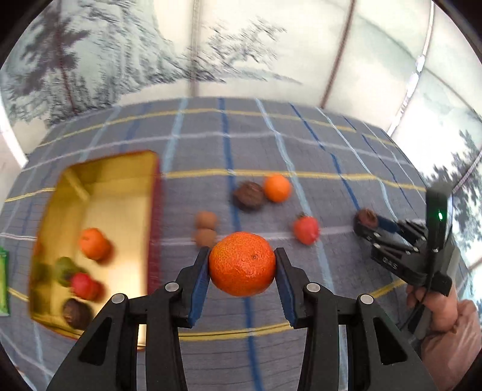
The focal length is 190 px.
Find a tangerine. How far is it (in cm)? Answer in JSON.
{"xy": [243, 260], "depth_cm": 9.5}
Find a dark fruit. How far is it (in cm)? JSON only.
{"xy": [248, 197], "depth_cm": 23.0}
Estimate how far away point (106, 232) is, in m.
0.197
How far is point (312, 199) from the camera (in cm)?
26.9
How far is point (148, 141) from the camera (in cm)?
31.3
